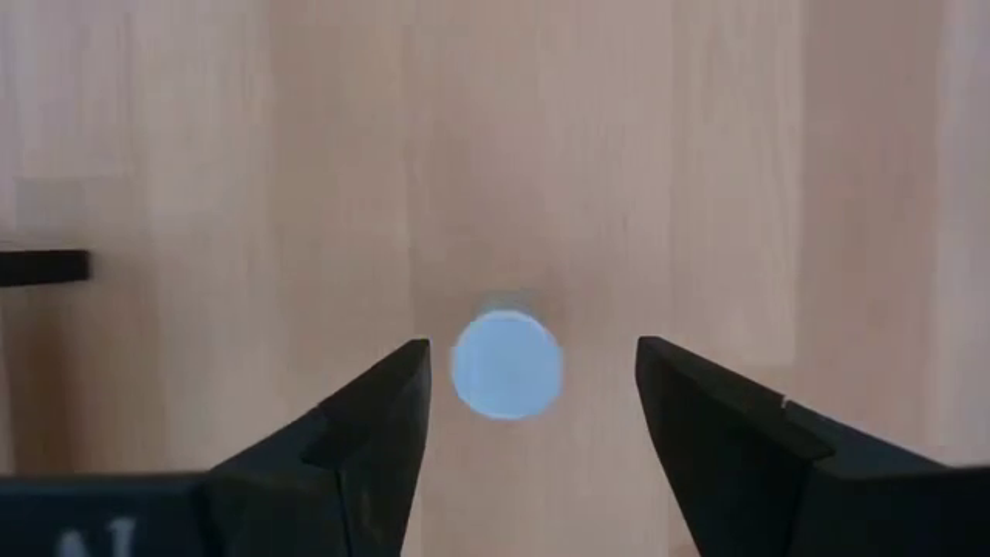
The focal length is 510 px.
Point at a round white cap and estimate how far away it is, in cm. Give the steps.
Pixel: (506, 367)
Opposite edges: (507, 308), (507, 420)
Apparent size = 420 - 308 = 112 px
Real size ≈ 2.7 cm
Distance from the camera = focal length · real size / apparent size = 510 · 2.7 / 112 = 12.3 cm
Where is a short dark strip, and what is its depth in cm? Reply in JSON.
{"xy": [44, 266], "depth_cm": 16.5}
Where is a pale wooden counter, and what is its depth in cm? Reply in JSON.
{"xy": [774, 170], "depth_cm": 17.6}
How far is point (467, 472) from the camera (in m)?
0.188
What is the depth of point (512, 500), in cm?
18.9
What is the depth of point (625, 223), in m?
0.179
